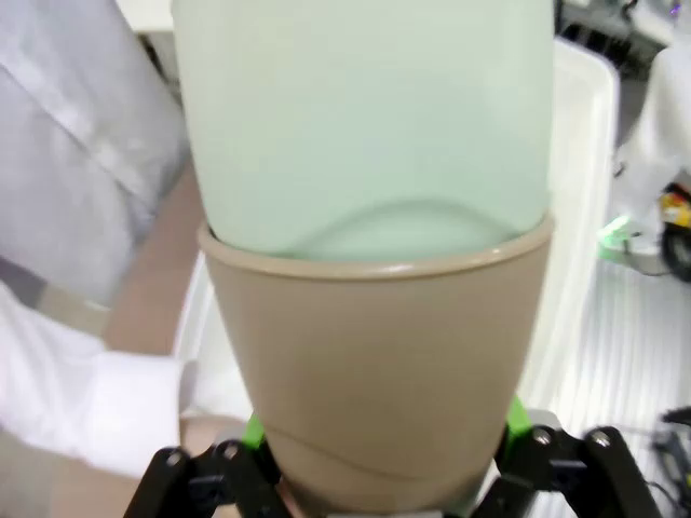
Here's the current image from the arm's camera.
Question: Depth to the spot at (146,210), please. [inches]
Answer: I'd estimate 23.5 inches.

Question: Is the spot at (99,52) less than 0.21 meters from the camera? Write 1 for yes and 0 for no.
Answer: 0

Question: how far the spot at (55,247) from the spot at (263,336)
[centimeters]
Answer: Straight line: 60.5 centimeters.

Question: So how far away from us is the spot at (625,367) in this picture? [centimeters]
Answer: Somewhere near 59.1 centimeters.

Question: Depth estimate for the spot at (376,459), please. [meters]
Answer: That's 0.077 meters.

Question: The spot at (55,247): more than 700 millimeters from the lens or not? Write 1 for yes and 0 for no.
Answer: 0

